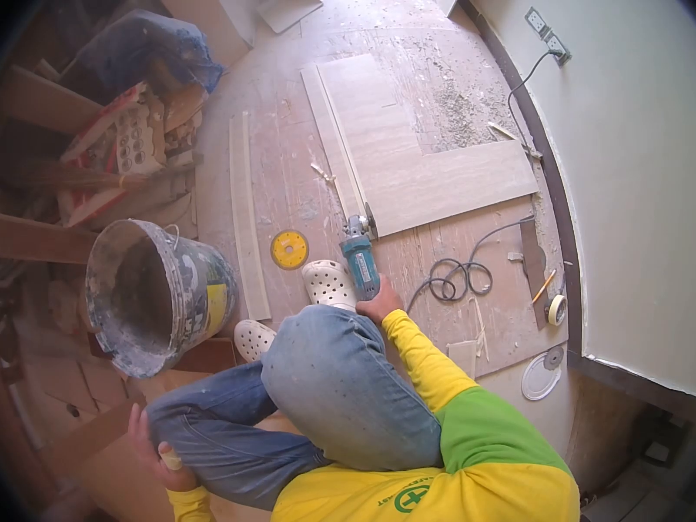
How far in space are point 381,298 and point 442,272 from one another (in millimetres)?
212

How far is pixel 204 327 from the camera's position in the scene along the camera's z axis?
0.507 metres

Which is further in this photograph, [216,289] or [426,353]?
[216,289]

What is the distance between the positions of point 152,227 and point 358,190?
1.631 ft

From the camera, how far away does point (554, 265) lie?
671 mm

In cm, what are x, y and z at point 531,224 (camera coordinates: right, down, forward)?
(53.7, -11.1, 65.4)

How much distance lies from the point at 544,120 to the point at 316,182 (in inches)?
30.12

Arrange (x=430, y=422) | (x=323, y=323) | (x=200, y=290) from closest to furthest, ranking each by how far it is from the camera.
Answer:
1. (x=323, y=323)
2. (x=430, y=422)
3. (x=200, y=290)

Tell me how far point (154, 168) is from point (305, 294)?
0.569 m

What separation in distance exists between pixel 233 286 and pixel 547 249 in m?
0.925

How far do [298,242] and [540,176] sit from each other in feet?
2.592

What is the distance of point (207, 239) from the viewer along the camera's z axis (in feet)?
2.327

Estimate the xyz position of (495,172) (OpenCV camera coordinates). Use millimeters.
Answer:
(429, -263, 676)

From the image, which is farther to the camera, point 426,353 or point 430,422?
point 426,353

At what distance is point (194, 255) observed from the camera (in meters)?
0.502

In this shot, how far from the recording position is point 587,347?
57.5 cm

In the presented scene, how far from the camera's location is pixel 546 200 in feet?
2.226

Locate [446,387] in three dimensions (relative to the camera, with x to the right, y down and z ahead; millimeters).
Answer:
(160, 208, 385)

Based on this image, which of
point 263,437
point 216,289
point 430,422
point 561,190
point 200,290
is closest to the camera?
point 430,422

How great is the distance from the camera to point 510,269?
26.66 inches

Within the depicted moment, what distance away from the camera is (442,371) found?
41.5 centimetres

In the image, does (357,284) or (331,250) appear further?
(331,250)

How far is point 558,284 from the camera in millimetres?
674
